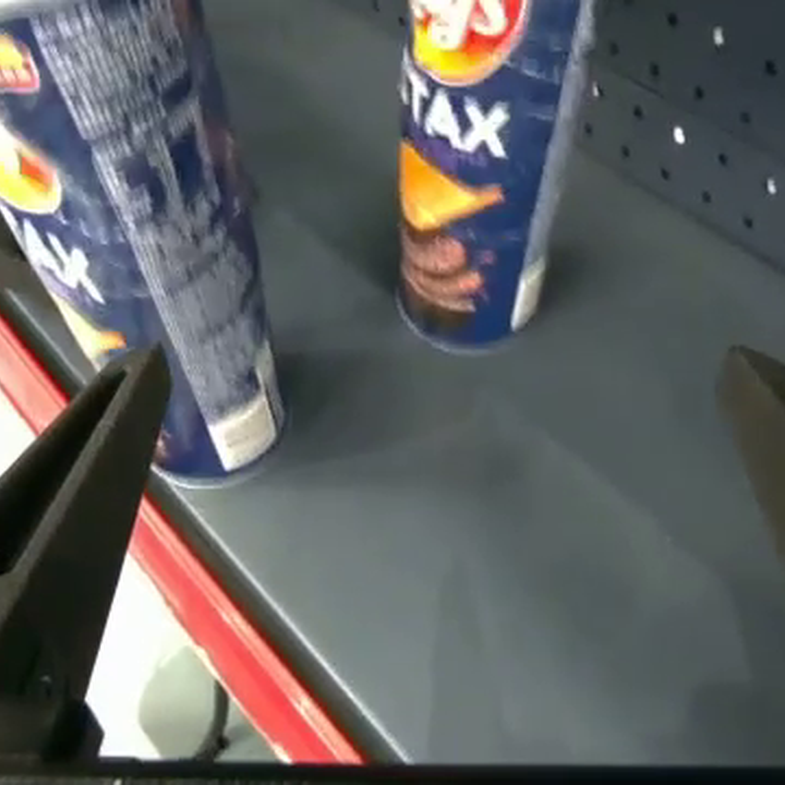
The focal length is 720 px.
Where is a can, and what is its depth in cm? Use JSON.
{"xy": [498, 53], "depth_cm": 19.2}
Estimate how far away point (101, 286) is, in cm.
18.8
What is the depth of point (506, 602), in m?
0.26
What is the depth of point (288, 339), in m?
0.32
